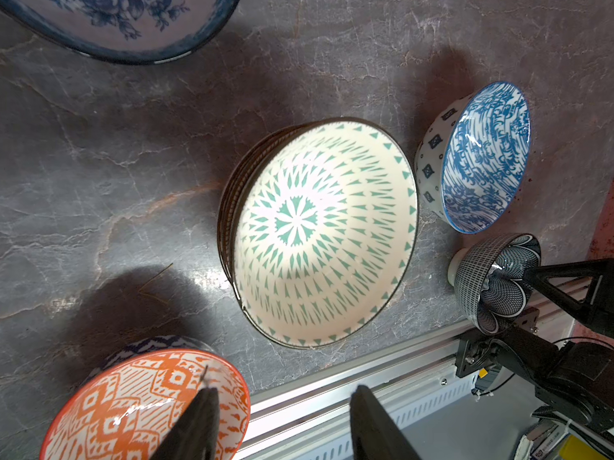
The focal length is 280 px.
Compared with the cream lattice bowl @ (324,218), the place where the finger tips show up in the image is lower.
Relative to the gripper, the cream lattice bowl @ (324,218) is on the right.
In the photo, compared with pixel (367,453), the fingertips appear higher.
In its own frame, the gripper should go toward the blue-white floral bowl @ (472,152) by 19 cm to the right and 3 cm up.
